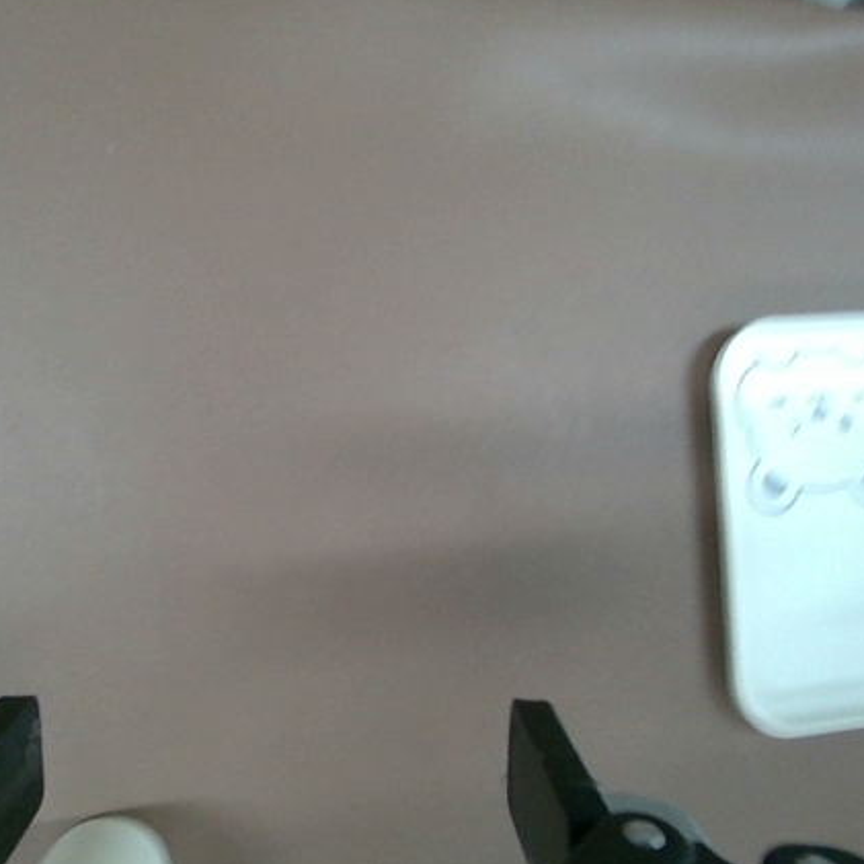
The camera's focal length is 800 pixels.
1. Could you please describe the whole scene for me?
The view looks onto a smooth, brownish-grey surface that is mostly empty. A white, rounded rectangular item with a raised animal face is partly in view on the right, and a pale rounded object peeks in at the bottom left. Black gripper parts show along the bottom edge.
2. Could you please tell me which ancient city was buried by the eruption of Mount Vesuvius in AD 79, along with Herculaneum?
Pompeii was buried by that eruption, along with Herculaneum.
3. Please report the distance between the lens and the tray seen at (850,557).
~43.8 centimeters
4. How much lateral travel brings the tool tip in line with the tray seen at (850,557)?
Right 30.2 centimeters
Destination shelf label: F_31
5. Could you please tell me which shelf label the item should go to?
F_31
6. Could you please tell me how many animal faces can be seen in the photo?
Just one.
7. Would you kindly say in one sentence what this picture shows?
It shows a mostly bare brownish-grey surface with a white tray-like item at the right, a pale rounded object at the lower left and black gripper parts at the bottom.
